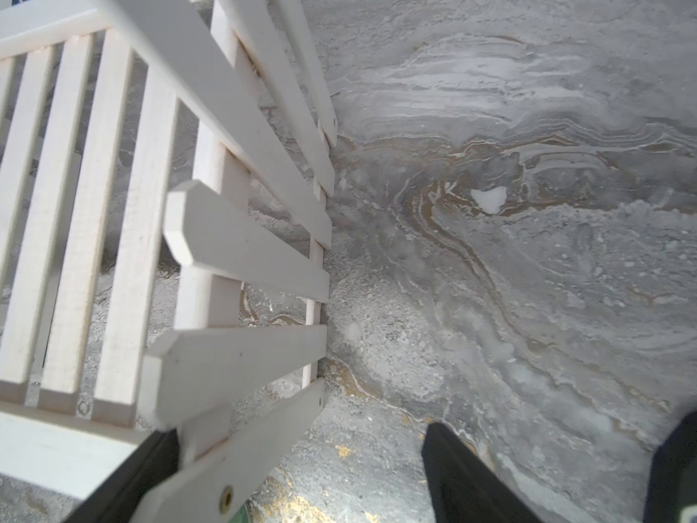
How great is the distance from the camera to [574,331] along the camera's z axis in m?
0.21

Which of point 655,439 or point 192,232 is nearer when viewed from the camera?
point 192,232

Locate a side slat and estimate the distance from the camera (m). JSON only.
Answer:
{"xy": [228, 471], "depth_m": 0.093}

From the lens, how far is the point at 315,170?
8.17 inches

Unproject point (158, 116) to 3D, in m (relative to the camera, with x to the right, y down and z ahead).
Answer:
(-0.081, -0.058, 0.125)

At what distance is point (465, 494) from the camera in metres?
0.08

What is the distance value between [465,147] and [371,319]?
0.440 feet

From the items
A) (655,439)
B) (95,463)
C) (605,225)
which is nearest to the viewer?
(95,463)

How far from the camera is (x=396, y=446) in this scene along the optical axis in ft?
0.71

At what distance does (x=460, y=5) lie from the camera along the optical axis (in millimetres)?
263

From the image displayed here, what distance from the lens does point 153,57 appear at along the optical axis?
0.228 feet

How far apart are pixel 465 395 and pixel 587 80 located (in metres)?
0.21

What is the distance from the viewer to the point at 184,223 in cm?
7.3

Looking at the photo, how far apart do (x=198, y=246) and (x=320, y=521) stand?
0.710 feet

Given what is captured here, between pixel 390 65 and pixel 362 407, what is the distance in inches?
9.72

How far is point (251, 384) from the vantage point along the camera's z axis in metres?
0.11

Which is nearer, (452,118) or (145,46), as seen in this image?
(145,46)

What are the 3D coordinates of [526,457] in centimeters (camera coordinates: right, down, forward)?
(10.4, 10.9, 20.5)
